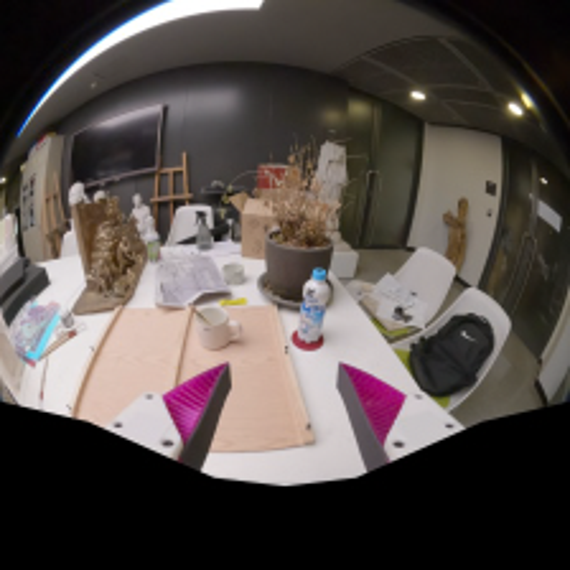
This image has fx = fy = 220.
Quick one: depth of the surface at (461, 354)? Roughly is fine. 698 mm
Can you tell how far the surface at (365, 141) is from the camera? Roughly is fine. 2739 mm
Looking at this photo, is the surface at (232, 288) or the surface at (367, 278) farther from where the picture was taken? The surface at (367, 278)
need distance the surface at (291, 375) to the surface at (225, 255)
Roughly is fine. 765 mm
